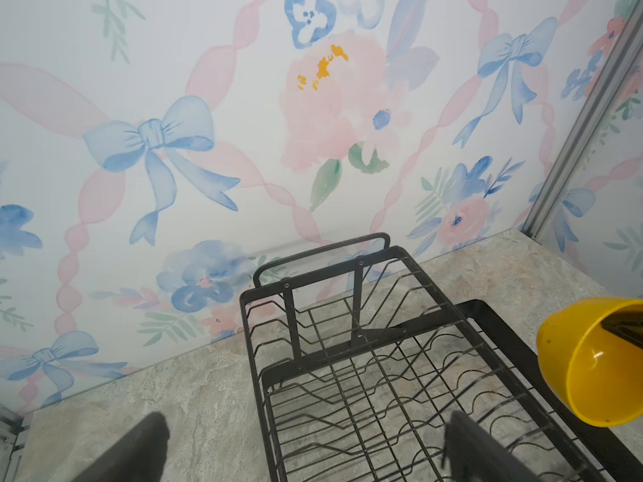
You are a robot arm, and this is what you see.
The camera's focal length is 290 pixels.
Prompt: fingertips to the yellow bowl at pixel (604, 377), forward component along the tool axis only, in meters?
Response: 0.136 meters along the approach axis.

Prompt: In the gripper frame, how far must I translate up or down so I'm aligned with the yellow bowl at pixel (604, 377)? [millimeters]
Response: Move the gripper 129 millimeters down.

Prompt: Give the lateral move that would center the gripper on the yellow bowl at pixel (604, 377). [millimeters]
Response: About 292 millimeters to the right.

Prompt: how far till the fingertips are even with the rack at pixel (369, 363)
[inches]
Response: Close to 11.7 inches.

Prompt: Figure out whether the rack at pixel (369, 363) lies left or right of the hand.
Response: Hmm, right.

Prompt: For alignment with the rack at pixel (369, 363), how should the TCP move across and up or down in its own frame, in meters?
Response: Move the gripper 0.109 meters to the right and 0.270 meters down.

